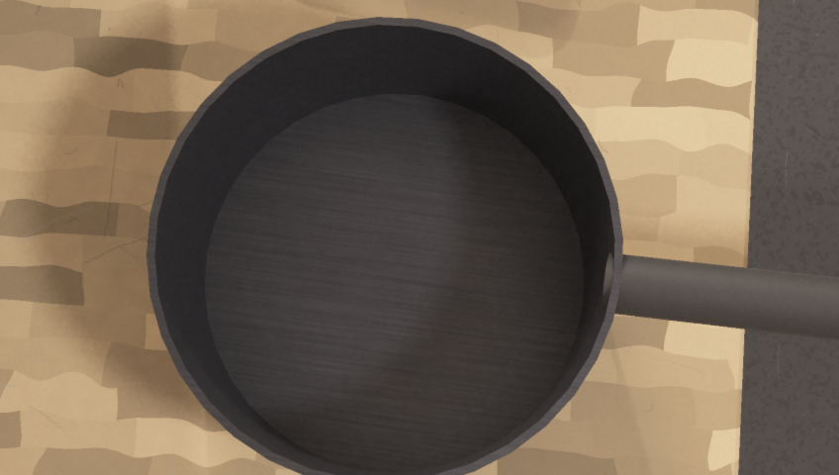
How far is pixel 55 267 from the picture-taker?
61.3cm

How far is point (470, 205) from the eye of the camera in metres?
0.61

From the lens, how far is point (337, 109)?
24.27 inches

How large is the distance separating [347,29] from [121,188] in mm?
146

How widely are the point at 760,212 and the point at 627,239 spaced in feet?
2.14

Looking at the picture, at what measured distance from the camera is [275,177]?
61.3 centimetres

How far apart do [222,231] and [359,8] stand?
114 millimetres

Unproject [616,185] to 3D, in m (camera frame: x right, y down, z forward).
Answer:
(0.084, -0.022, 0.613)

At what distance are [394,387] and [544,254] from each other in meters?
0.08

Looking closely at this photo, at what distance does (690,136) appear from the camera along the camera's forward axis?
616 millimetres

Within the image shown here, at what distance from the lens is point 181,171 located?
1.751 ft

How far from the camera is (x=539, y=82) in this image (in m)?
0.52

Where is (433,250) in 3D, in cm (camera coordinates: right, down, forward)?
(0.6, 0.6, 60.6)

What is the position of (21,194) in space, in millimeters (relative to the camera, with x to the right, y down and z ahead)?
(-170, -18, 618)

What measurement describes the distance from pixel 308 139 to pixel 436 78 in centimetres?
6.5

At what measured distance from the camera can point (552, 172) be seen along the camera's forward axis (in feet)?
1.98

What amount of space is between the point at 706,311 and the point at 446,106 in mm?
163

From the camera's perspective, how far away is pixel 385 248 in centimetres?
60.7
